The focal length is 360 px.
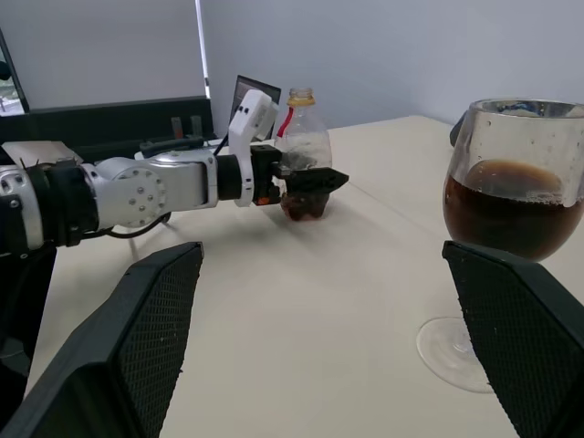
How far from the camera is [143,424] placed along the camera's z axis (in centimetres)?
6.4

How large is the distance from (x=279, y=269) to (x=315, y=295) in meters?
0.053

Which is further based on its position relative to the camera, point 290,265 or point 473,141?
point 290,265

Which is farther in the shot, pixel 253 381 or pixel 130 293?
pixel 253 381

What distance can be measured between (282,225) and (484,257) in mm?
376

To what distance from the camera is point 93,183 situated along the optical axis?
31.4 centimetres

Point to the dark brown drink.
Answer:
[506, 214]

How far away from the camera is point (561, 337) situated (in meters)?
0.061

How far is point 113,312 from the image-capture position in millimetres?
64

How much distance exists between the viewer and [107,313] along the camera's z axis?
0.064 meters

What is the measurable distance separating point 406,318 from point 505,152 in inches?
6.91

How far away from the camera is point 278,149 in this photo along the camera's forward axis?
437 millimetres

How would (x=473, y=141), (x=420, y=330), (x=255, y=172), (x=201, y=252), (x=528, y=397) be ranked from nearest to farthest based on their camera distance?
(x=528, y=397) < (x=201, y=252) < (x=473, y=141) < (x=420, y=330) < (x=255, y=172)

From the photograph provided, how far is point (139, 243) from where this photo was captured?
43.1 centimetres

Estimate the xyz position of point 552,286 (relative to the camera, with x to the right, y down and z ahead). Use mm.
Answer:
(52, 13, 69)

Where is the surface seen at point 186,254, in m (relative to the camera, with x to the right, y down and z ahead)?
(-0.025, 0.009, 0.090)

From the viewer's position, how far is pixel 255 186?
0.422 m

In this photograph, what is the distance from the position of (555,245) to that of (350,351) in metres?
0.163
